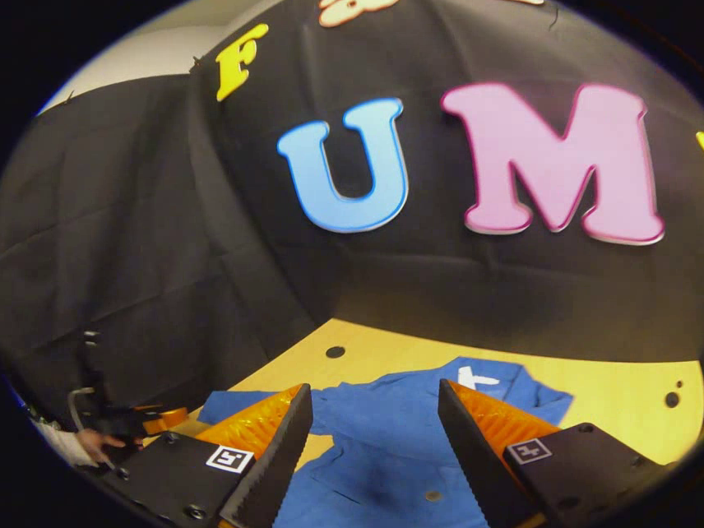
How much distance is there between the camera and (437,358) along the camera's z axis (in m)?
0.57

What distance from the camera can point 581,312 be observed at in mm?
363

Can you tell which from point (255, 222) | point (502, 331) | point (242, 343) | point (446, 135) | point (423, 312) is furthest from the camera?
point (242, 343)

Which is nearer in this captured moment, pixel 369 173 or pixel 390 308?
pixel 369 173

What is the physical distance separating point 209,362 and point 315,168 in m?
0.92

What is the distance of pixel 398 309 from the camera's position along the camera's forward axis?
0.67m

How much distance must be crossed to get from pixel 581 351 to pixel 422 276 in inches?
17.15

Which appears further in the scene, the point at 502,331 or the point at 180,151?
the point at 180,151

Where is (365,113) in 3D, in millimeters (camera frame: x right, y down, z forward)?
(21, -341, 446)

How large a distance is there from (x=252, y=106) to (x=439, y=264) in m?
0.67

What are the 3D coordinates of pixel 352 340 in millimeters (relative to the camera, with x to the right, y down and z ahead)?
(0, 246, 725)

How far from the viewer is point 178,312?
31.31 inches

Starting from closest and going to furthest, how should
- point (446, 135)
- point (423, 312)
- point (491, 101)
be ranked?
point (491, 101), point (446, 135), point (423, 312)

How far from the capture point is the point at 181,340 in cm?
81.9

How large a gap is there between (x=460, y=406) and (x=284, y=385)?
1.891 feet

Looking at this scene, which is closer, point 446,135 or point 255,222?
point 446,135

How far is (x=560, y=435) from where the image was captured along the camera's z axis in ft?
0.17

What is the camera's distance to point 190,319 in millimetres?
819

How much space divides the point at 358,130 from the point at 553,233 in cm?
42.9

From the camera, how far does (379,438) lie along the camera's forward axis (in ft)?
1.17

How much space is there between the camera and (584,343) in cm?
37.5

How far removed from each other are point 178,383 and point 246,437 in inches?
44.94

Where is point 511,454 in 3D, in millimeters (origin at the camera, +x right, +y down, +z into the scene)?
(52, 71, 52)
